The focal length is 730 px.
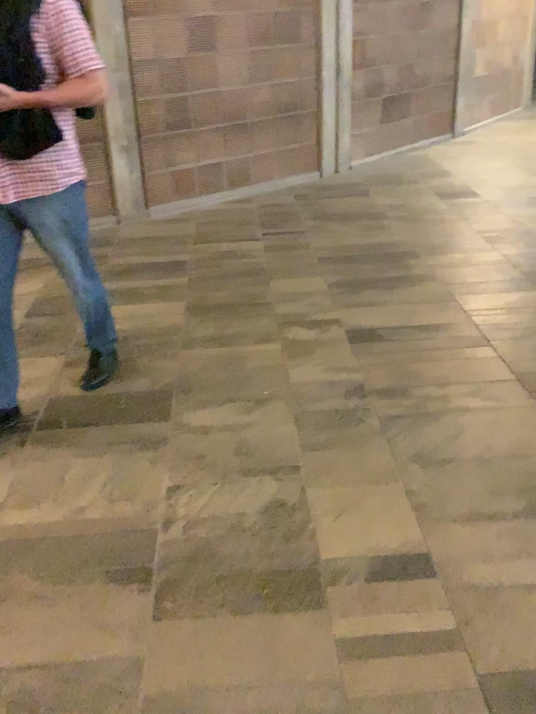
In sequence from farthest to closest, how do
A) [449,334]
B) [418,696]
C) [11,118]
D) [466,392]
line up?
1. [449,334]
2. [466,392]
3. [11,118]
4. [418,696]

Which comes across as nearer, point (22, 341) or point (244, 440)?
point (244, 440)

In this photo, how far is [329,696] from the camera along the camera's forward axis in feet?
5.42

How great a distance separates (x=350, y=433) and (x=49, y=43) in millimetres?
1636

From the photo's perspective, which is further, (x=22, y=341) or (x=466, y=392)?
(x=22, y=341)

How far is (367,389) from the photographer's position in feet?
9.41

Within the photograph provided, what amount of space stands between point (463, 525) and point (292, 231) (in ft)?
9.63

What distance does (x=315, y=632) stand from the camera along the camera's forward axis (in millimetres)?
1817

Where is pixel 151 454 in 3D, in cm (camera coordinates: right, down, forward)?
(-40, 33, 253)

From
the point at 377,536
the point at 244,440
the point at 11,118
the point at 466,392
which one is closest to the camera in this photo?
the point at 377,536

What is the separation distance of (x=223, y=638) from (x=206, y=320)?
1917mm

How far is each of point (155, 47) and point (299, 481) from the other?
3.63m

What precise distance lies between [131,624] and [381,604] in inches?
24.8

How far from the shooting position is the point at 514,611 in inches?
72.7

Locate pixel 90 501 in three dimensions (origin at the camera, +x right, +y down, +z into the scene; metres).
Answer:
(-0.56, 0.45, 2.30)

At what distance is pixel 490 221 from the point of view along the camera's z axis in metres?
4.78

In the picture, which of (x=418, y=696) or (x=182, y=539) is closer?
(x=418, y=696)

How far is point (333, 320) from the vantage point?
3.46 metres

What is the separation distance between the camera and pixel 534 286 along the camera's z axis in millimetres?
3712

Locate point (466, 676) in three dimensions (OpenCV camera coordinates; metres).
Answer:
(0.45, 0.72, 1.68)

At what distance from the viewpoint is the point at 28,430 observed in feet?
8.83

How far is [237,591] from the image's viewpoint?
6.39ft

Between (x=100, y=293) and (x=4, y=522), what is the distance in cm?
98
